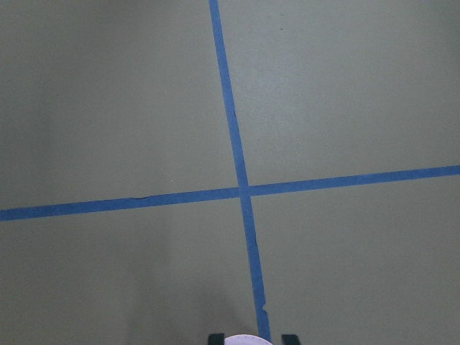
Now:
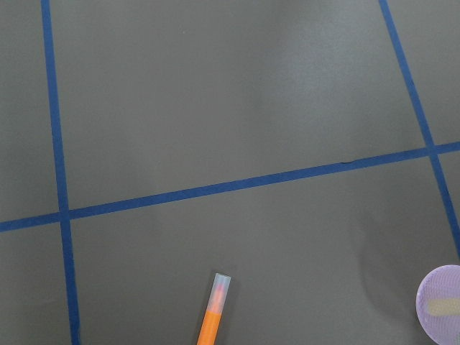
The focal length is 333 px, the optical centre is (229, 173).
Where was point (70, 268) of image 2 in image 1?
out of view
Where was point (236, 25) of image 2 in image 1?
[45, 38]
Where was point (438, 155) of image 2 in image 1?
[251, 197]
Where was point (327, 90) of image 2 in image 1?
[133, 114]
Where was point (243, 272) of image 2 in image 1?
out of view
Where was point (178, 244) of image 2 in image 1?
out of view
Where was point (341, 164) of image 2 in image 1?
[132, 199]
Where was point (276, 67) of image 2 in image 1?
[79, 85]
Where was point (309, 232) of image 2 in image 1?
[72, 281]
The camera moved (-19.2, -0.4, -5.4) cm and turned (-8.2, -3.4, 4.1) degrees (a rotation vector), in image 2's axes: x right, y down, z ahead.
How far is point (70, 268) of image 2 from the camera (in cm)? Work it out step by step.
Same point in image 1: out of view, so can't triangulate
Depth by eye ~ 33.6 cm
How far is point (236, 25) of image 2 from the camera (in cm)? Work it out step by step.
Same point in image 1: (45, 38)
Lens distortion: small
Without the rotation = (45, 38) rotated by (8.2, 3.4, -4.1) degrees = (48, -2)
Disparity in x = 48 - 236 = -188 px
Pixels from centre = 48 - 229 = -181 px
Depth = (focal length * move right - pixels from centre * move ahead) / disparity = (333 * (-19.2) - (-181) * (-5.4)) / (-188) = (-6393.6 - 977.4) / (-188) = -7371 / (-188) = 39.2 cm
